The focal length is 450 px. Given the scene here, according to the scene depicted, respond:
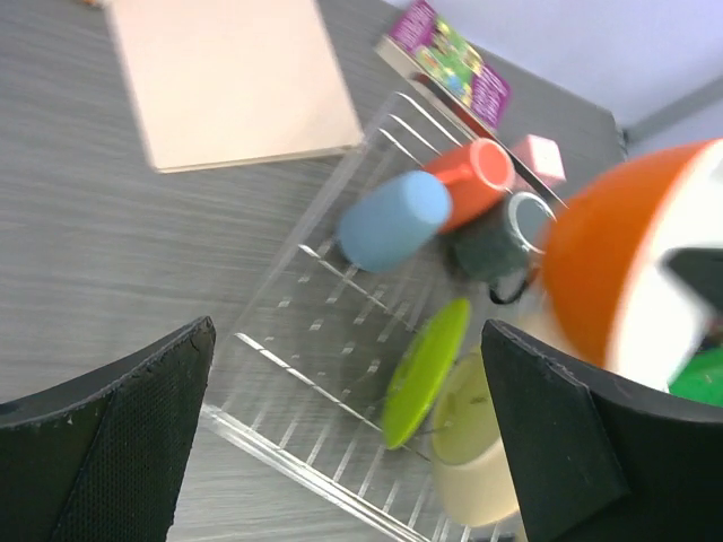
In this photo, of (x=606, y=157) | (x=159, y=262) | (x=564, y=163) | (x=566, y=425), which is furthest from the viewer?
(x=606, y=157)

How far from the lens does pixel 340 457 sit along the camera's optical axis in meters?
0.422

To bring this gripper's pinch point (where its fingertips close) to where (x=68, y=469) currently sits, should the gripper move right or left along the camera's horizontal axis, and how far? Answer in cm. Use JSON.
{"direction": "left", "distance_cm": 4.5}

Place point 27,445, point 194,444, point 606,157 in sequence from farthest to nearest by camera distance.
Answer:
point 606,157 → point 194,444 → point 27,445

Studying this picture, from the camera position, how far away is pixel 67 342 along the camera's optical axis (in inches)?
13.56

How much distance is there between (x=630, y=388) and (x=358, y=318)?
15.40 inches

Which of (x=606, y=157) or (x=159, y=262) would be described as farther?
(x=606, y=157)

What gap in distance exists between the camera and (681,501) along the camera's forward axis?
63mm

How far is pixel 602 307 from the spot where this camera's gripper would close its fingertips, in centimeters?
9.3

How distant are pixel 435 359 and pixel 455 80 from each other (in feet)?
1.414

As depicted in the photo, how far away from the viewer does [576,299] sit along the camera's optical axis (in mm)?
177

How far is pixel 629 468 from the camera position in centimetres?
7.1

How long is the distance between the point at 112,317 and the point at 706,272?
0.405 meters

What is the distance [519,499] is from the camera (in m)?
0.119

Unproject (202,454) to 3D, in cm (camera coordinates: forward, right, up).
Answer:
(36.8, -13.4, -15.1)

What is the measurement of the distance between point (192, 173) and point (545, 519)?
1.365 ft

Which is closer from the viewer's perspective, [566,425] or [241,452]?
[566,425]

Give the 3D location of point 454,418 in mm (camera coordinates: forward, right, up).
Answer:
(385, 80, -126)

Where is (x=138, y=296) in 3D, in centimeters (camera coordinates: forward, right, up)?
(37.7, -19.2, -2.0)

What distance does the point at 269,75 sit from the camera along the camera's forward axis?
19.23 inches

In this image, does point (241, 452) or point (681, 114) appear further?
point (681, 114)

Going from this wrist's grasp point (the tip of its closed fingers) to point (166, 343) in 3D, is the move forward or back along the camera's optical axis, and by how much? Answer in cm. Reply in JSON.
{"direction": "back", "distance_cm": 3.2}

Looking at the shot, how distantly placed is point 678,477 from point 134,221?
1.374 feet

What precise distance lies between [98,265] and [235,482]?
0.216 meters

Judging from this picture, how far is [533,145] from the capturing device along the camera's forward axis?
0.605m

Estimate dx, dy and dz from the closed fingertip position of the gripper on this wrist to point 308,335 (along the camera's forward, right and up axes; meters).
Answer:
(0.292, -0.050, -0.044)

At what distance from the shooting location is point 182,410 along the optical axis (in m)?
0.121
